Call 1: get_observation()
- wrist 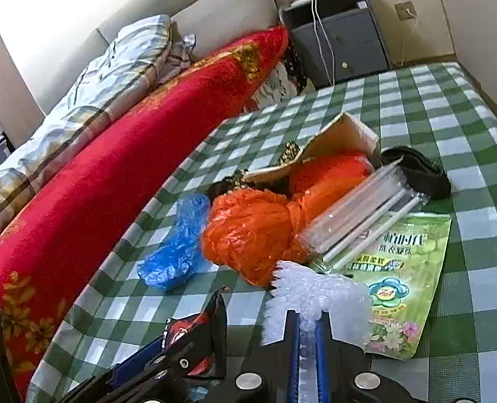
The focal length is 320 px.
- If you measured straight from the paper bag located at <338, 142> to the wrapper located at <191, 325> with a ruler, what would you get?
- A string stretched from the paper bag located at <338, 142> to the wrapper located at <191, 325> would measure 8.1 inches.
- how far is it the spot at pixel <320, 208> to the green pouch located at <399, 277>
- distance from the spot at pixel <320, 208> to the green pouch located at <399, 277> is roughly 2.9 inches
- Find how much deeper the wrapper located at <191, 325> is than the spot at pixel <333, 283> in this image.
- Measured from the camera, the wrapper located at <191, 325> sits behind the spot at pixel <333, 283> by 1.6 inches.
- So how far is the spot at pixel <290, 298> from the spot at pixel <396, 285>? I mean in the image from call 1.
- The segment joining the spot at pixel <290, 298> and the spot at pixel <396, 285> has a length of 3.0 inches.
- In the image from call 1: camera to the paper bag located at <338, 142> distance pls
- The paper bag located at <338, 142> lies at roughly 11.3 inches from the camera.
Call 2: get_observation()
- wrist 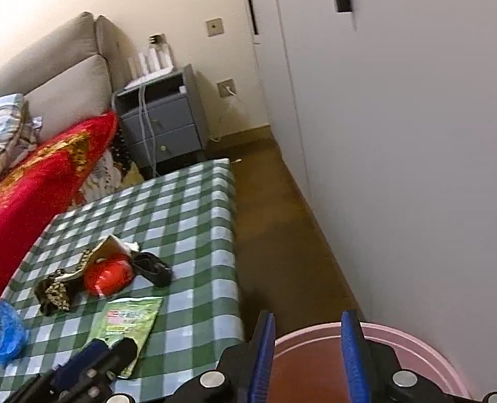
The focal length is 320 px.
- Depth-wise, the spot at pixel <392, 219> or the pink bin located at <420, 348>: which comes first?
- Of the spot at pixel <392, 219> and the pink bin located at <420, 348>, the camera is closer to the pink bin located at <420, 348>.
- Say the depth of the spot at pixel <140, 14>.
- The spot at pixel <140, 14> has a depth from the camera of 53.9 inches.
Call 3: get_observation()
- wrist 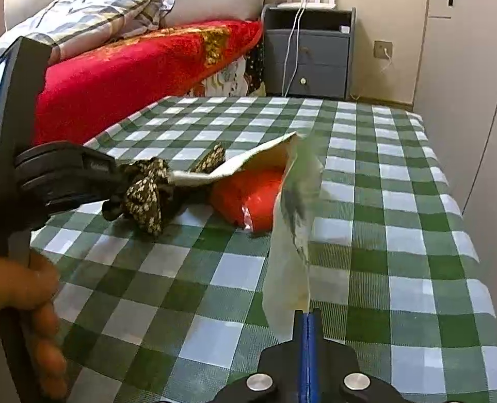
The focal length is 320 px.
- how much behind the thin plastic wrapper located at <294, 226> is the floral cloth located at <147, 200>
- Depth-wise, the floral cloth located at <147, 200> exceeds the thin plastic wrapper located at <294, 226> by 4.1 inches.
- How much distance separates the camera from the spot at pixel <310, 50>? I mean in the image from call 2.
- From the lens, the spot at pixel <310, 50> is about 19.2 inches away.
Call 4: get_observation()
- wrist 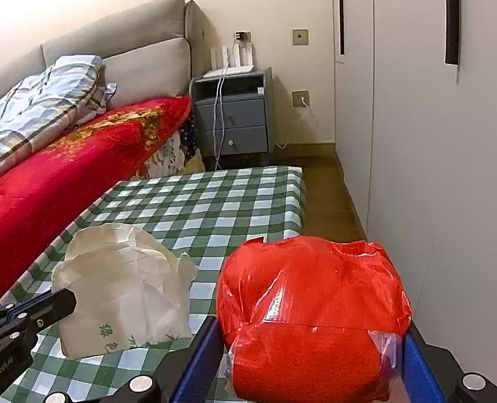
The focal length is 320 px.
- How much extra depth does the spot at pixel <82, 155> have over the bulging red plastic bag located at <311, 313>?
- Taking the bulging red plastic bag located at <311, 313> as the reference, the spot at pixel <82, 155> is farther away by 25.3 inches.
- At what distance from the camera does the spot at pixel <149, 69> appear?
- The scene depth at the spot at pixel <149, 69> is 52.9 inches.
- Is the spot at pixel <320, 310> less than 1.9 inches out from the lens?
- no
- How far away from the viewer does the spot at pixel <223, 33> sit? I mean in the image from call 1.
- The distance between the lens and the spot at pixel <223, 33> is 46.6 inches.
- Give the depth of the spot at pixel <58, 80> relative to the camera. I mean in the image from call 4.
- Measured from the camera, the spot at pixel <58, 80> is 46.4 inches away.
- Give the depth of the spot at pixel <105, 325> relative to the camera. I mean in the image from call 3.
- Relative to the camera, the spot at pixel <105, 325> sits at a depth of 7.3 inches.
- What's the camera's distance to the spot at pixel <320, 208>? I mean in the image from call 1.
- The picture puts the spot at pixel <320, 208> at a depth of 8.8 inches.
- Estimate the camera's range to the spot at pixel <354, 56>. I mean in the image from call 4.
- The range from the camera to the spot at pixel <354, 56> is 35.9 inches.
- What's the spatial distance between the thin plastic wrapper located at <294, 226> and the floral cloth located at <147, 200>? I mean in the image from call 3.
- A straight line from the thin plastic wrapper located at <294, 226> to the floral cloth located at <147, 200> would be 5.7 inches long.
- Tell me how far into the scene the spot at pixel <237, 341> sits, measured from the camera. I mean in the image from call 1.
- Measured from the camera, the spot at pixel <237, 341> is 8.4 inches away.
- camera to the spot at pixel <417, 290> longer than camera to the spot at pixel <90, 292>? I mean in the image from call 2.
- no
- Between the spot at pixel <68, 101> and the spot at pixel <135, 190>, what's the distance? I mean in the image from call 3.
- From the spot at pixel <68, 101> to the spot at pixel <135, 190> it is 10.4 inches.
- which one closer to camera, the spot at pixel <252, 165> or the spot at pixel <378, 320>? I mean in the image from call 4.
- Of the two, the spot at pixel <252, 165> and the spot at pixel <378, 320>, the one nearest the camera is the spot at pixel <378, 320>.
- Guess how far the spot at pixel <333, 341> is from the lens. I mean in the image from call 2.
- The spot at pixel <333, 341> is at a depth of 12.4 inches.
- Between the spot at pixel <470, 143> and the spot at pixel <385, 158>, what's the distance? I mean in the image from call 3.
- The direct distance between the spot at pixel <470, 143> and the spot at pixel <385, 158> works out to 19.2 inches.
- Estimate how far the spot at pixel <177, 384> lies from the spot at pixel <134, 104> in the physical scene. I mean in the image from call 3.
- The segment joining the spot at pixel <134, 104> and the spot at pixel <177, 384> has a length of 19.5 inches.
